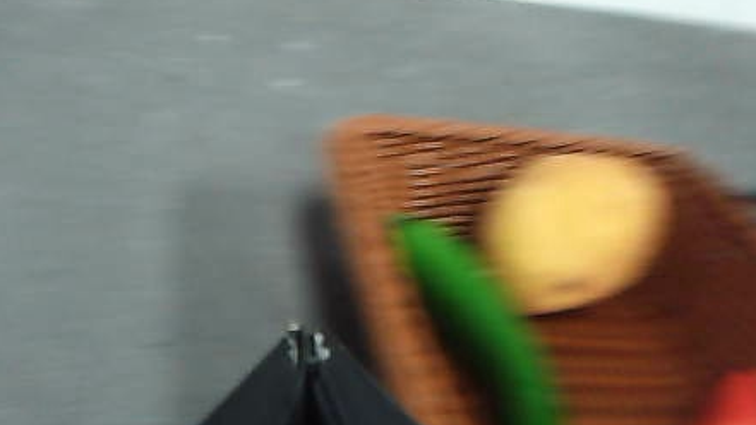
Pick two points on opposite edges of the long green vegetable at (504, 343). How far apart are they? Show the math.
Real size ≈ 2.9 cm
Edge pixels: (462, 364), (531, 330)
Apparent size = √((531 − 462)² + (364 − 330)²) = 77 px
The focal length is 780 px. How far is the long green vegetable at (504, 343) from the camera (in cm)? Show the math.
Depth = focal length × real size ÷ apparent size = 780 × 2.9 ÷ 77 = 29.4 cm
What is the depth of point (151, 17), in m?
0.586
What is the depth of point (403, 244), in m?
0.321
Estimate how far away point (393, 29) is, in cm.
66.2
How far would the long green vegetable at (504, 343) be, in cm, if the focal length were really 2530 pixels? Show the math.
Depth = focal length × real size ÷ apparent size = 2530 × 2.9 ÷ 77 = 95.3 cm
